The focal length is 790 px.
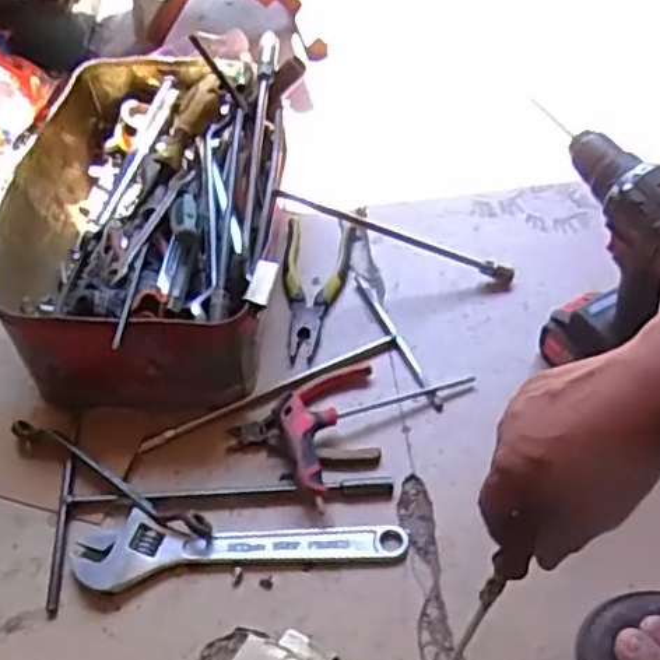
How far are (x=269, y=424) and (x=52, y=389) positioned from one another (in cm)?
21.4

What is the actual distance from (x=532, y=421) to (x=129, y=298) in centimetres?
41.3

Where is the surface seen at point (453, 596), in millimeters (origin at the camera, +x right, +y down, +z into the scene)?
(106, 230, 663)

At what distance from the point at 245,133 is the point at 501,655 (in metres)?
0.598

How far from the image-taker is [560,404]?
438 millimetres

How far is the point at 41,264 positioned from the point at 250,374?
277mm

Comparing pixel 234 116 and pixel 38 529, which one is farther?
pixel 234 116

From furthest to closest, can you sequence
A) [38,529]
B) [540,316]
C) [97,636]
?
[540,316]
[38,529]
[97,636]

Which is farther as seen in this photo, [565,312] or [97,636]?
[565,312]

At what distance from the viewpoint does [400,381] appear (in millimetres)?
788

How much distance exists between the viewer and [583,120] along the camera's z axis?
256.1 cm

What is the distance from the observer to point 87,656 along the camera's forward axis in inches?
25.51

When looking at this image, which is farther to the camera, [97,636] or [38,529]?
[38,529]

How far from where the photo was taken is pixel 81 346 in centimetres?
71.6

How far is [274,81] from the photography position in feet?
2.764

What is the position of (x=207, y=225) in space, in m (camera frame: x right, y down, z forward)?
(-0.119, -0.100, 0.776)

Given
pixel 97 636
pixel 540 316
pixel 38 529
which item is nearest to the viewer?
pixel 97 636

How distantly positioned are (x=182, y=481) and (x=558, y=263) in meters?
0.474

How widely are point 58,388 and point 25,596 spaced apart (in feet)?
0.641

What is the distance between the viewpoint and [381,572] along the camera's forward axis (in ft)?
2.210

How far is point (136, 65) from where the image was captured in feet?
3.061

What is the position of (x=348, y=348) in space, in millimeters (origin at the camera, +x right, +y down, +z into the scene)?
(20, 21, 818)

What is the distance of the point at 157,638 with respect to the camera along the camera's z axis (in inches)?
25.86
